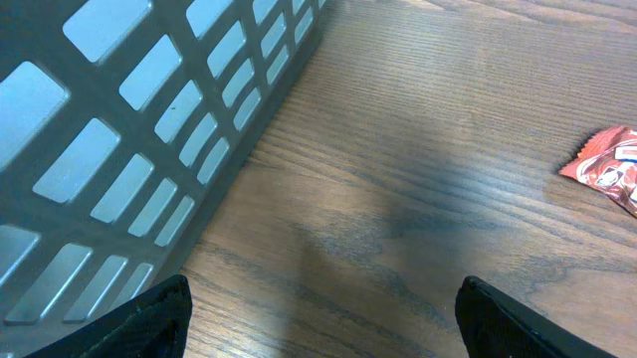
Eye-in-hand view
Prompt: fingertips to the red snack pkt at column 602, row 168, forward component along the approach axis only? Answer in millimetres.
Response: 106

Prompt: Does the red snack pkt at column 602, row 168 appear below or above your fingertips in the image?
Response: above

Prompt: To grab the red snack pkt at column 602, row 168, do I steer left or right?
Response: right

